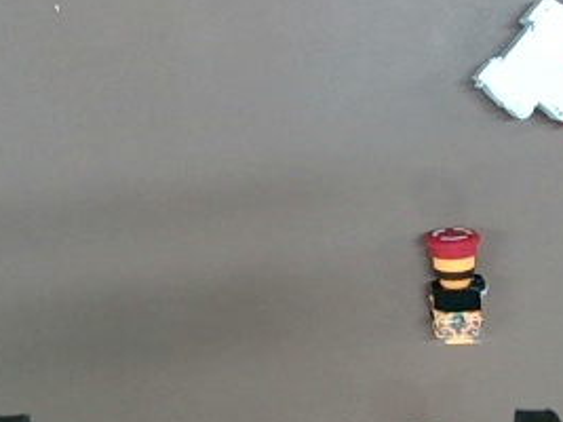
> Estimate the distance from the camera to the point at (3, 366). Use centimeters.
64.0 centimeters
> Checking: how far is the point at (192, 269) from my camera right now in centimeters?
61.4 centimeters
> Camera distance of the point at (538, 243) in centimeters?
58.6 centimeters
> Judge whether the point at (443, 216) lies more than 26 centimeters away from the camera.
yes
